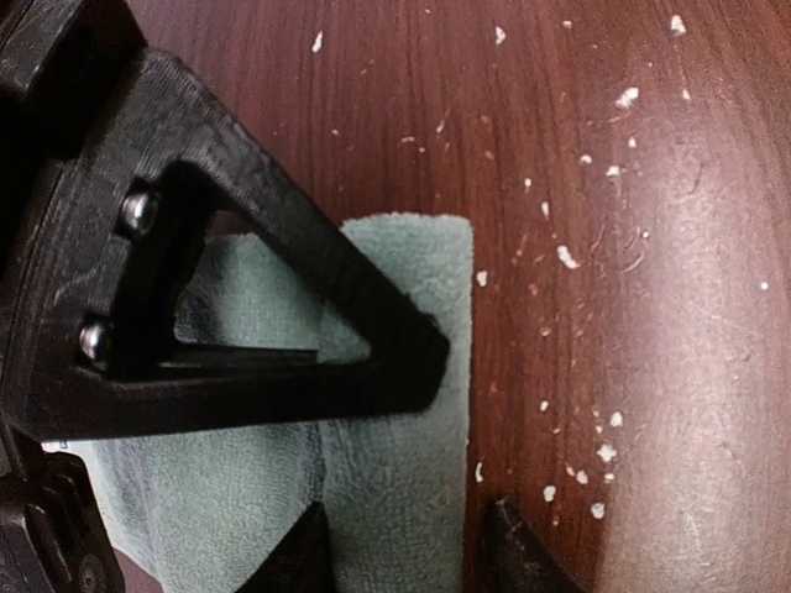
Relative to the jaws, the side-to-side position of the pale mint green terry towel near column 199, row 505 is 3 in left.
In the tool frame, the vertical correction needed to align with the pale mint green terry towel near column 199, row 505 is 1 in down.
